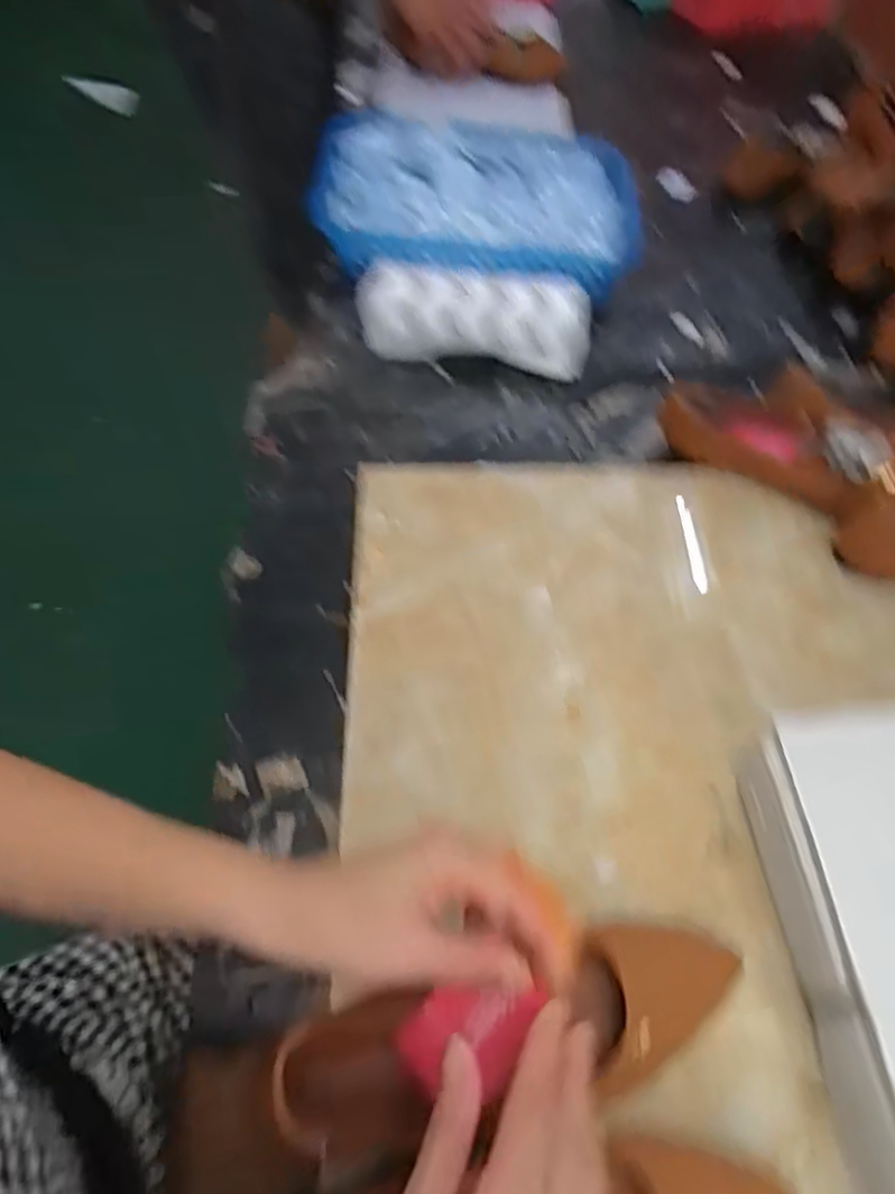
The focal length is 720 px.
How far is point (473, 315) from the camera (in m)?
0.666
